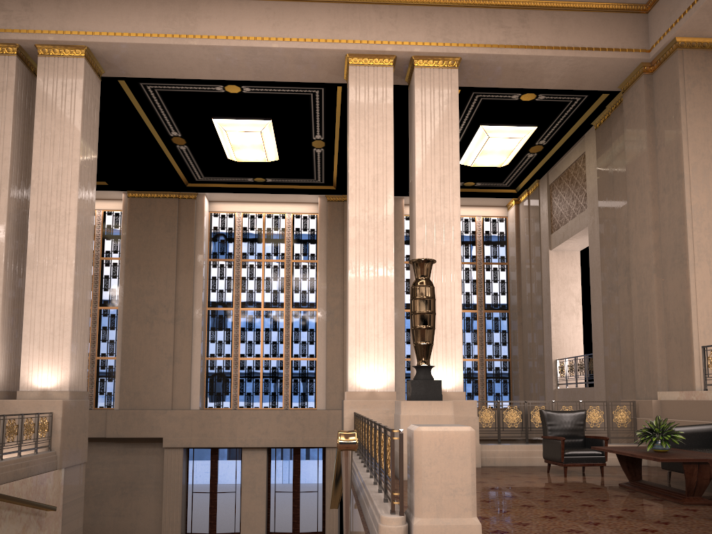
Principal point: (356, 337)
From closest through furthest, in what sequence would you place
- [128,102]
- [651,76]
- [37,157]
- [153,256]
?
[37,157]
[651,76]
[128,102]
[153,256]

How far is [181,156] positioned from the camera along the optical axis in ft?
46.1

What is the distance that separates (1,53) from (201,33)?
3076 mm

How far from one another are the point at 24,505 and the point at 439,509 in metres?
5.76

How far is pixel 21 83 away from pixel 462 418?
8.50 metres

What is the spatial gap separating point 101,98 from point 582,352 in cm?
1134

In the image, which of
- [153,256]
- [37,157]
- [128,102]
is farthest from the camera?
[153,256]

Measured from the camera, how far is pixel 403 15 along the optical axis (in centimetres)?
956

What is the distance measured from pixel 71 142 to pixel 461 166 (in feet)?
28.7

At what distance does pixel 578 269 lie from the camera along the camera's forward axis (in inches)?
568

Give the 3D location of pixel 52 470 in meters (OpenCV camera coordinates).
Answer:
(-4.14, 1.81, 8.36)

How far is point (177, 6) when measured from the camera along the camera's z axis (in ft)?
30.8

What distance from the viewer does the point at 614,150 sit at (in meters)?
11.1

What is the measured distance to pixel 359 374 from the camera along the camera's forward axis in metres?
9.14

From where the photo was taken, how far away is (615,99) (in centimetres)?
1100

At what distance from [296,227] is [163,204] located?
3.53 metres

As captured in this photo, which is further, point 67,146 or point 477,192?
point 477,192

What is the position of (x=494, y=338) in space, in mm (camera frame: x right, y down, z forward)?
(3785, 26, 16798)

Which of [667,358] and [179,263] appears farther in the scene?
[179,263]

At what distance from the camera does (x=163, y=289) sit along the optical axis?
51.8ft

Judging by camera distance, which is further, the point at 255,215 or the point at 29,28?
the point at 255,215

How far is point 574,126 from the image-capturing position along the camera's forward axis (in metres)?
12.5

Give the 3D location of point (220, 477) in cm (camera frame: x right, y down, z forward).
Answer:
(-345, 356, 1556)
